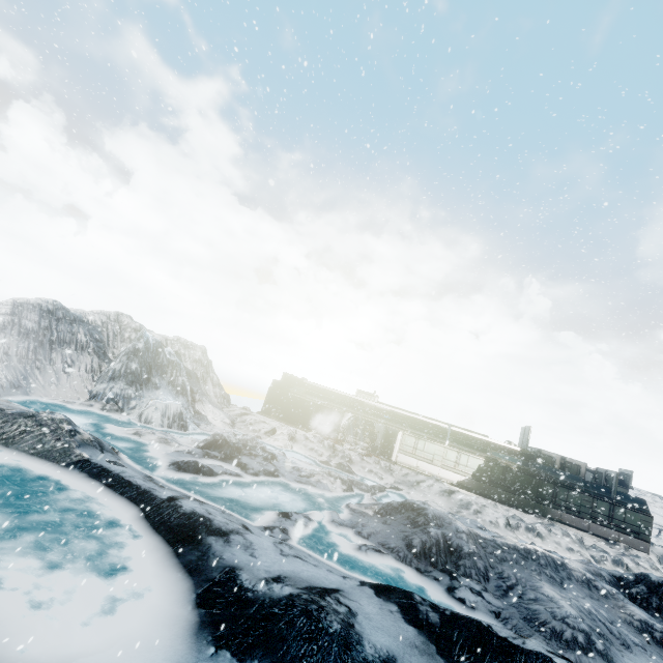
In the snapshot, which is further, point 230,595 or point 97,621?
point 230,595

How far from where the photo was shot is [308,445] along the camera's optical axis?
88.4ft

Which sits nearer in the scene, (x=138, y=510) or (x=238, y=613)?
(x=238, y=613)

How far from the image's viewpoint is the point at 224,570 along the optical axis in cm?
768

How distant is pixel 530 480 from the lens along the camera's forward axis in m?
26.2

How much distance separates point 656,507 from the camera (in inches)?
1540

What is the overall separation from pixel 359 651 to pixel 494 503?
2375 centimetres

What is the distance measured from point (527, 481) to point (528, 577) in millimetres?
16832

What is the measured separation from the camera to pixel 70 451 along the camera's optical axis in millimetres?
11469

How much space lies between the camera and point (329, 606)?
687cm

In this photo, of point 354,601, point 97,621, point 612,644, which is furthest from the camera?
point 612,644

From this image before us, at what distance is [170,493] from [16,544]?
13.2 ft

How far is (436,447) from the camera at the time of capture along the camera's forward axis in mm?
28797

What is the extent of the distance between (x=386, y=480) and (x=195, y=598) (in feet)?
66.5

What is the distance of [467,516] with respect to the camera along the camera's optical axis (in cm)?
2162

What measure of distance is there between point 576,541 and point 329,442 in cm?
1793

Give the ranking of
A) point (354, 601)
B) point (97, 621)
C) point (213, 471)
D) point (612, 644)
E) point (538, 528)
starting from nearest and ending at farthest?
1. point (97, 621)
2. point (354, 601)
3. point (612, 644)
4. point (213, 471)
5. point (538, 528)

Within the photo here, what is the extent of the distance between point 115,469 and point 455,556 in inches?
491

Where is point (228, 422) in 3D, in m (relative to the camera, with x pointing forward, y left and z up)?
(26.41, 8.21, -7.22)

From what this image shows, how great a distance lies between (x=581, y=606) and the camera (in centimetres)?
1138

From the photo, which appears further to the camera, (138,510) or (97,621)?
(138,510)

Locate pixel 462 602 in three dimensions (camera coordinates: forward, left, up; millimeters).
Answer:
(10297, -4070, -8414)

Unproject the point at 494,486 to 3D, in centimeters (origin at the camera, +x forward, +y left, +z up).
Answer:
(2680, -1319, -1252)
